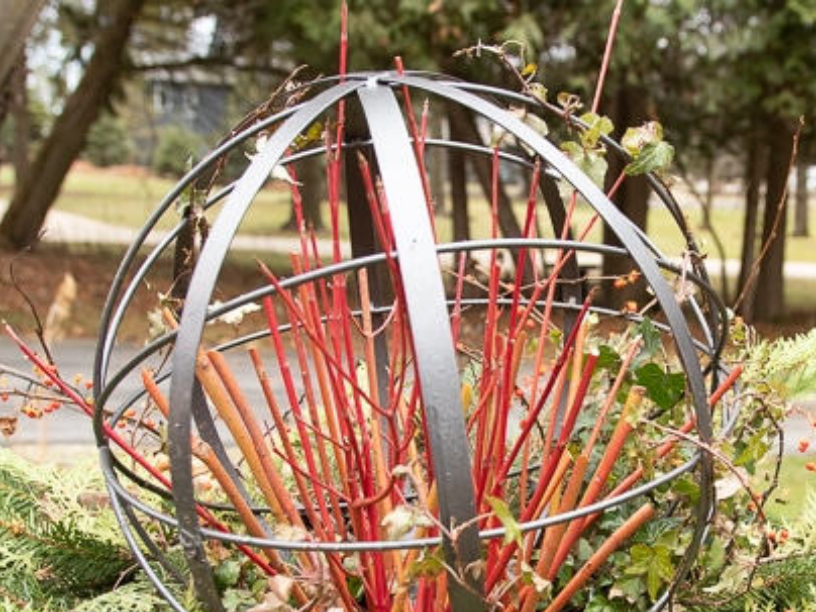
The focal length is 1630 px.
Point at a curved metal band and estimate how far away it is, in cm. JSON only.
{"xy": [433, 388], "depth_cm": 90.9}
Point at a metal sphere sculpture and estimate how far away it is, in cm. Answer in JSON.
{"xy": [411, 394], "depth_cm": 112.8}
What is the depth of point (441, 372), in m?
0.910
